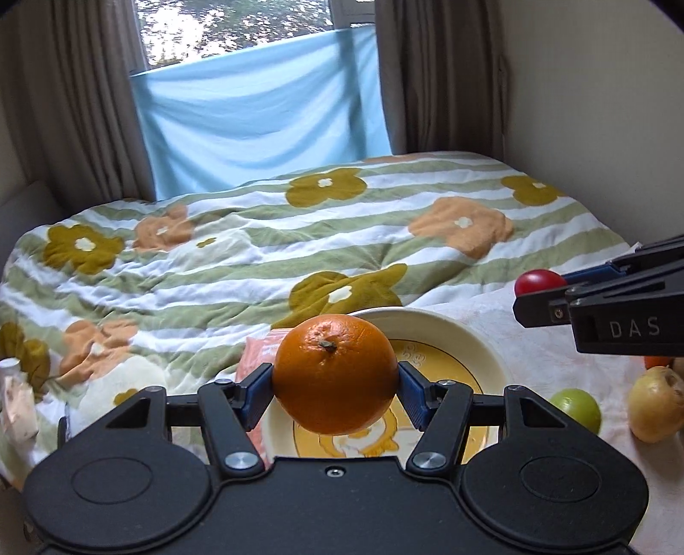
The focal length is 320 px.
- For this photo, is the light blue sheet located at <260, 124> or the striped quilt located at <257, 256> closer to the camera?
- The striped quilt is closest.
- What is the true 3D distance from pixel <100, 303> to the orange located at <335, 374>? Roughly is fine.
- Around 89 cm, point to point.
- Give me the depth of the orange located at <335, 374>. Roughly is fine.
- That's 12 cm.
- Please report the distance between the lens and the cream bowl located at <479, 341>. Roughly is fine.
- The camera is 25 cm from the cream bowl located at <479, 341>.
- How far back from the lens is pixel <253, 91>? Roughly is fine.
- The depth is 115 cm.
- Out of the green fruit located at <577, 409> and pixel <509, 358>, which one is the farther away?
- My answer is pixel <509, 358>.
- distance camera pixel <100, 303>
Roughly is fine.
- About 72 cm.
- Is pixel <308, 280> farther from the camera than pixel <305, 136>?
- No
